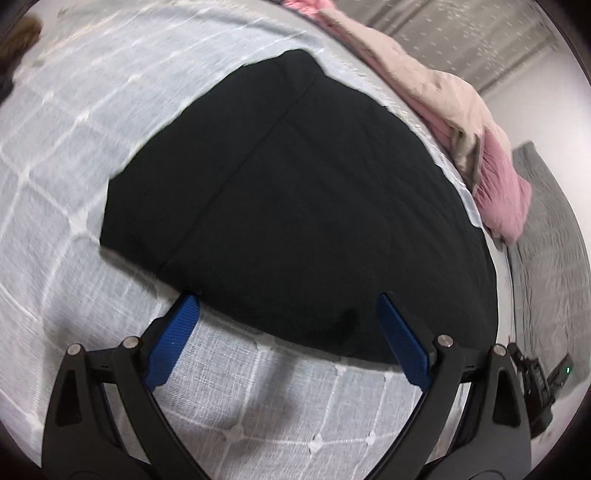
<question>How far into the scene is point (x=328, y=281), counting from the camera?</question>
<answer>That's 5in.</answer>
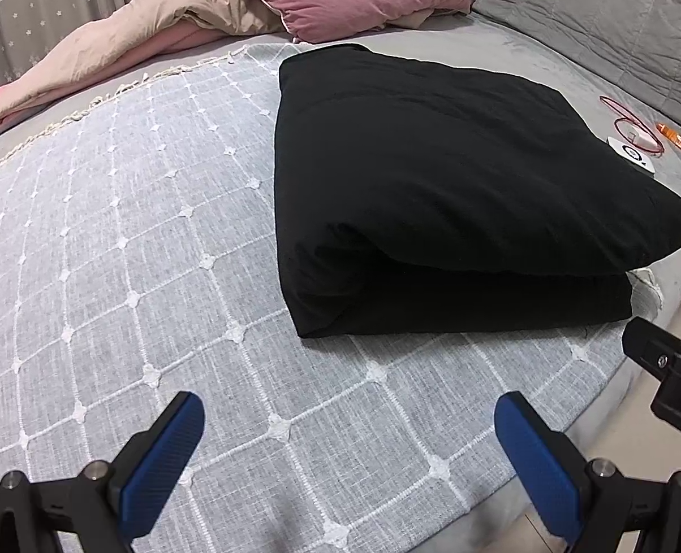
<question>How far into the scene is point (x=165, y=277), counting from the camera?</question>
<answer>That's 9in.</answer>
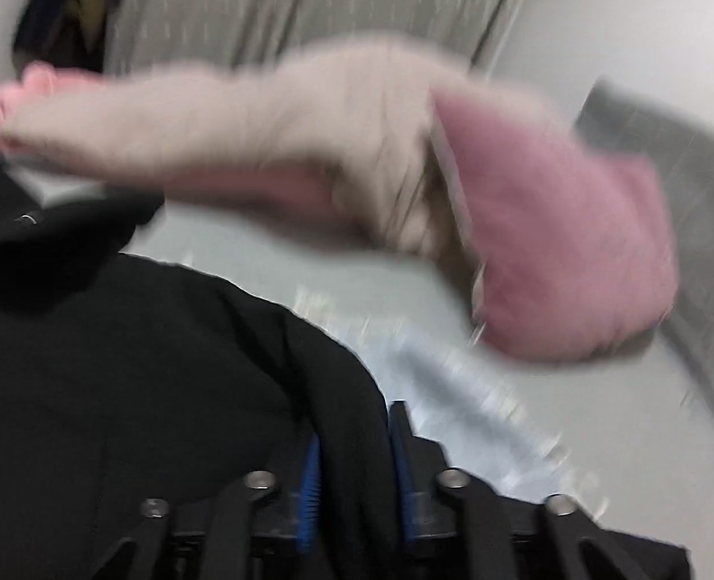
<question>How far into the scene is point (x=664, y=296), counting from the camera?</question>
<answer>That's 19in.</answer>
